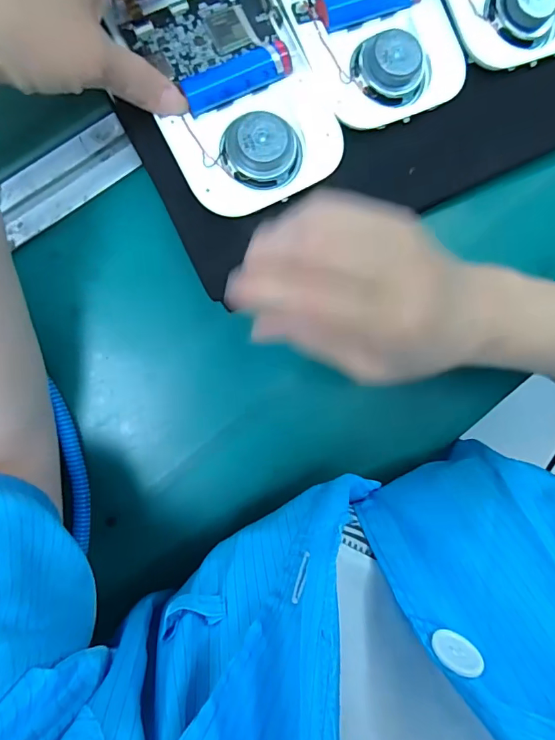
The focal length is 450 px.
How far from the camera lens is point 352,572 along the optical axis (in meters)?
0.232

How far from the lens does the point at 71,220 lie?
0.303 metres

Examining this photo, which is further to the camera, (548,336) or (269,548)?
(548,336)

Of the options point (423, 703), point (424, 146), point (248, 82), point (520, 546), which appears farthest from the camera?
point (424, 146)

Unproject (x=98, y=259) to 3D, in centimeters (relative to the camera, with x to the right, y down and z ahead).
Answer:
(-12.0, -7.5, 30.3)

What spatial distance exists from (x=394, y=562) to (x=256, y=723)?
0.314 ft

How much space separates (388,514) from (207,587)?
0.106 metres

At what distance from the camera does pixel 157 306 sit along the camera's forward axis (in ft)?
1.054

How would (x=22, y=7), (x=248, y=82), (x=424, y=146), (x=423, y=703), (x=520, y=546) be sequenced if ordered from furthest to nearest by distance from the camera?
(x=424, y=146)
(x=248, y=82)
(x=520, y=546)
(x=423, y=703)
(x=22, y=7)

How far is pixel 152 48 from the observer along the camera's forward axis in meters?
0.256

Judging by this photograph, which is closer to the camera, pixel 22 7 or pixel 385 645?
pixel 22 7

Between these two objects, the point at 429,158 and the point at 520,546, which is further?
the point at 429,158

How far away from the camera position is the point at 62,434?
295 millimetres

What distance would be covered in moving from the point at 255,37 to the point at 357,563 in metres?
0.304

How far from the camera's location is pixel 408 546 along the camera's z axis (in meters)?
0.239

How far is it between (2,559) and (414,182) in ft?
0.991

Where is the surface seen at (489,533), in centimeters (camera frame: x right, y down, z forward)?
(10.7, 8.2, 23.1)

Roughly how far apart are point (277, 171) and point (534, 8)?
194mm

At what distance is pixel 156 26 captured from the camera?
10.05 inches

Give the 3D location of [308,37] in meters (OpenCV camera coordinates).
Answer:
(0.019, -0.201, 0.260)

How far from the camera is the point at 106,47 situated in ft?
0.658

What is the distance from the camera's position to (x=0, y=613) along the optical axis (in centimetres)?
18.9

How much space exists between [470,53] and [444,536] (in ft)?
0.963
